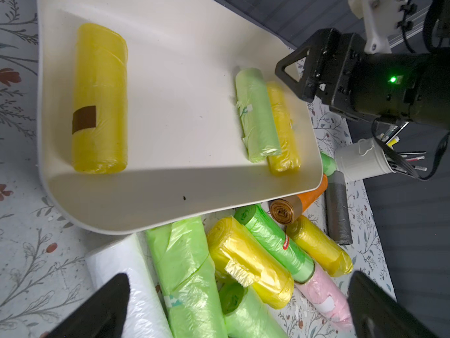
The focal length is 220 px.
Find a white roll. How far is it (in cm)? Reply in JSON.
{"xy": [146, 337], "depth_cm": 17.6}
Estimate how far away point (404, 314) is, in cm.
7.0
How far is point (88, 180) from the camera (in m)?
0.213
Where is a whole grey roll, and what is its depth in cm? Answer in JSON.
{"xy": [337, 213], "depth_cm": 46.1}
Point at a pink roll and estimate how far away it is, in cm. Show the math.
Pixel: (322, 291)
Edge pixels: (318, 310), (339, 289)
Apparent size = √((339 − 318)² + (310 − 289)²) = 30 px
True size ≈ 4.7 cm
Distance = focal length × true size / apparent size = 220 × 4.7 / 30 = 34.5 cm
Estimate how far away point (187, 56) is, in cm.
33.6
